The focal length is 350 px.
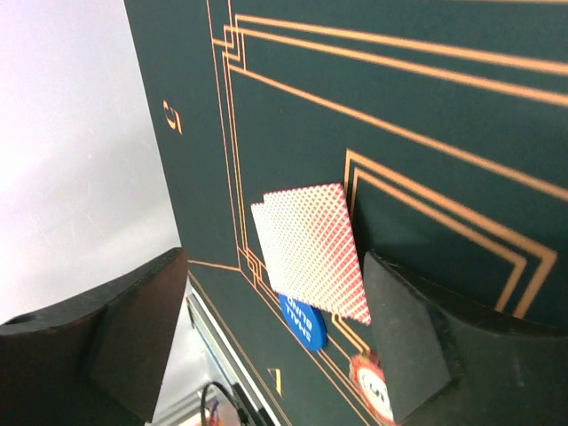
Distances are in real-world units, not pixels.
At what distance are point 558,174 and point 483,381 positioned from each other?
0.173ft

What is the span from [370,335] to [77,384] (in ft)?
0.451

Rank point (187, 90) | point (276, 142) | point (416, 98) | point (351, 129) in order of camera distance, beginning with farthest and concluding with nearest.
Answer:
point (187, 90) > point (276, 142) > point (351, 129) > point (416, 98)

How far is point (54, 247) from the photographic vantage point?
46.7cm

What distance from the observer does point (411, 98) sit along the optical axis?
4.27 inches

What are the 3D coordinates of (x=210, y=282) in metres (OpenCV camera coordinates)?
(-0.091, 0.091, 0.446)

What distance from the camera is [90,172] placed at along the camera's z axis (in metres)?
0.446

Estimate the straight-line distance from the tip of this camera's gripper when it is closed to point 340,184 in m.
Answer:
0.042

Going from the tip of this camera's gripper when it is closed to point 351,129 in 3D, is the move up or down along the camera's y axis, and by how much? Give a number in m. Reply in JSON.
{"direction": "up", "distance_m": 0.051}

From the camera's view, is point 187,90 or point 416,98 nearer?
point 416,98

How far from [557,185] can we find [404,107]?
48 mm

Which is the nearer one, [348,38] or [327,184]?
[348,38]

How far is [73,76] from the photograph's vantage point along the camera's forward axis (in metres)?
0.389

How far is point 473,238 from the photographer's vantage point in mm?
106

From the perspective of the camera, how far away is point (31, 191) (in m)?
0.420

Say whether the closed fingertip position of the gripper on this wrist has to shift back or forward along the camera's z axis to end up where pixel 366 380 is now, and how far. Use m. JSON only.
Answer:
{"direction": "forward", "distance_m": 0.029}

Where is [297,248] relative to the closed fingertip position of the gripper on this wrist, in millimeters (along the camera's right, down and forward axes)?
(12, 3, 55)

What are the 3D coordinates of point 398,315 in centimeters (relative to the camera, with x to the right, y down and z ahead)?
(3.5, 3.1, 10.4)

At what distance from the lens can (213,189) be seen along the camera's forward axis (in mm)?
308

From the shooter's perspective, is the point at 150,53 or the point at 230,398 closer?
the point at 150,53

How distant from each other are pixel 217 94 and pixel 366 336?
0.174 metres

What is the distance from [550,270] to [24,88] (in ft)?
1.544

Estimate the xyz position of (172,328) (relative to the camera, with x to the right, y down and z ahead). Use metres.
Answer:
(-0.040, 0.043, 0.127)

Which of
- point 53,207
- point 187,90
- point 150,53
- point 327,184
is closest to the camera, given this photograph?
point 327,184

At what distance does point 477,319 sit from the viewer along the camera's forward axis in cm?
7.5

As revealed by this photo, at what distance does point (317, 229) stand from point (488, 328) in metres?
0.116

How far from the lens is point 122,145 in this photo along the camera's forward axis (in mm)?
451
